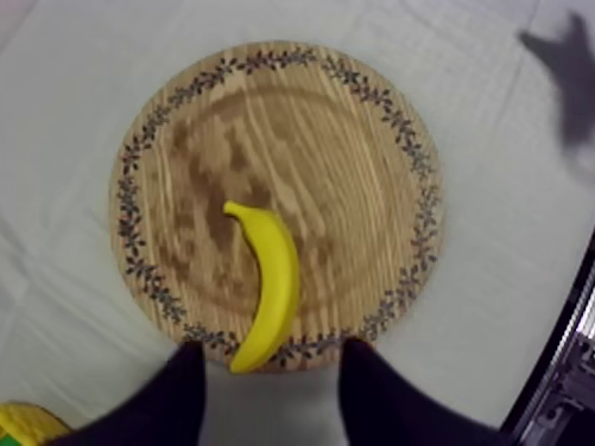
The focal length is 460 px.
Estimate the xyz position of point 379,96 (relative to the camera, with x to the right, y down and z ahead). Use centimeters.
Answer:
(8.0, -12.2, 43.0)

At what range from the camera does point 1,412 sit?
0.32 meters

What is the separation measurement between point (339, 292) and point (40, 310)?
316mm

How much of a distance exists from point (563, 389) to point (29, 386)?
55.6 centimetres

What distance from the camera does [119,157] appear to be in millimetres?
441

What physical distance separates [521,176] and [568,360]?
0.19 m

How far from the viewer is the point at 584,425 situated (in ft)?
1.16

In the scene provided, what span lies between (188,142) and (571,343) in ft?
1.42

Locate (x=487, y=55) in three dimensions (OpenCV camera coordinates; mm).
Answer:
(205, -178, 437)

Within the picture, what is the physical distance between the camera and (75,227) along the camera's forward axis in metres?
0.44

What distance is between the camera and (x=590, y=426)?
34.9 centimetres

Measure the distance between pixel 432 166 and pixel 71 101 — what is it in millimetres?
390

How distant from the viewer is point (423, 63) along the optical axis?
44.0 centimetres

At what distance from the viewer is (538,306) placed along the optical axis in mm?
407

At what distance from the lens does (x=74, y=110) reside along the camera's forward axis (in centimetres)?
45.6

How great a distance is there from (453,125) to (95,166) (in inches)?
14.50

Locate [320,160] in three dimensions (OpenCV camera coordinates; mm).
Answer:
(21, -58, 430)

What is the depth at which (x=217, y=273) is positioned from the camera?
0.42 metres
